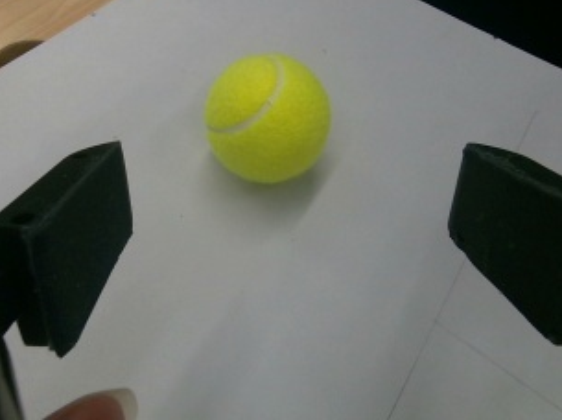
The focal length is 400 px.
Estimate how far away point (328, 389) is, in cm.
18.2
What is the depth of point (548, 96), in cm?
29.9
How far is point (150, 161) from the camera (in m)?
0.233
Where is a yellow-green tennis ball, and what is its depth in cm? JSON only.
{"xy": [266, 104], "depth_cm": 18.2}
